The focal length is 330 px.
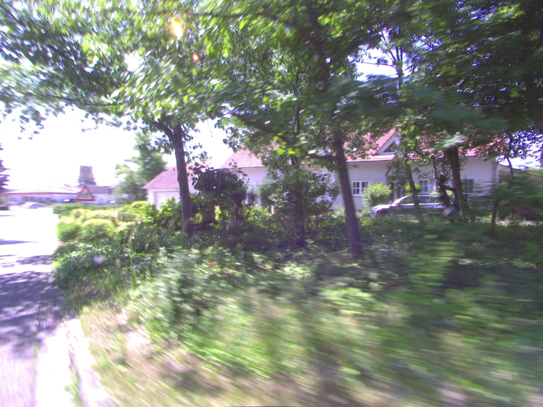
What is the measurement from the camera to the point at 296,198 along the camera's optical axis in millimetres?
9184

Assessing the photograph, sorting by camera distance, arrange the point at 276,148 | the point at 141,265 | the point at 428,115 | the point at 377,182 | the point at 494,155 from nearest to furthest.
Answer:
1. the point at 428,115
2. the point at 141,265
3. the point at 276,148
4. the point at 494,155
5. the point at 377,182

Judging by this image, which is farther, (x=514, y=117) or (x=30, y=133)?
(x=30, y=133)

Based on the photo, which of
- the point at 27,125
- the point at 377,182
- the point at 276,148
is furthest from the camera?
the point at 377,182

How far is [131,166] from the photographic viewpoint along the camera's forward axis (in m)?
37.6

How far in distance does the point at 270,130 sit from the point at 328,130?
198cm

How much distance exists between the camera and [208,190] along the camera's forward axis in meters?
8.46

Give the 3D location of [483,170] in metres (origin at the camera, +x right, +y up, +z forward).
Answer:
(14.50, 2.18, 23.07)

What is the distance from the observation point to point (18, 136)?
11.6 meters

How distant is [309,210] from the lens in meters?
9.45

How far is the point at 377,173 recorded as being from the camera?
26.0 meters

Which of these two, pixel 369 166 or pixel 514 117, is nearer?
pixel 514 117

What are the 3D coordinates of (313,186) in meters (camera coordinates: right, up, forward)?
(1.13, 0.46, 9.05)

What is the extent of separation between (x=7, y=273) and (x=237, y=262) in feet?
17.2

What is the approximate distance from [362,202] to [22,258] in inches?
879

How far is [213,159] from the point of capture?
41.6 feet

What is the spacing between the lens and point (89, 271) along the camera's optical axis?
257 inches

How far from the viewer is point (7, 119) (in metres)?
10.8

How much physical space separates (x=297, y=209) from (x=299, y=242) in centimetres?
101

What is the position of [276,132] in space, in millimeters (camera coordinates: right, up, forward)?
(87, 1162, 5660)

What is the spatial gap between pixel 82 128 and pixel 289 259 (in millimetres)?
11060

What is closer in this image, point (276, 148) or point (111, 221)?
point (276, 148)

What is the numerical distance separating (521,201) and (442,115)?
182 centimetres
